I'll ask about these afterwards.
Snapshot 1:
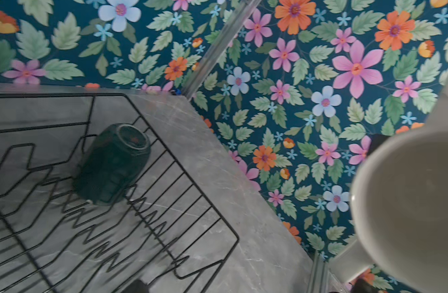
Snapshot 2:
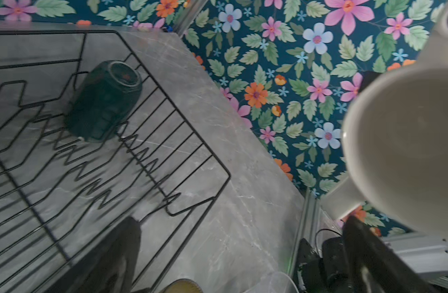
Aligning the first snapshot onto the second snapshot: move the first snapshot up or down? Up
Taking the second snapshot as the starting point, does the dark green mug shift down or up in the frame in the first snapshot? Down
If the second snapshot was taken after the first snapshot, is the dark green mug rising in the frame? Yes
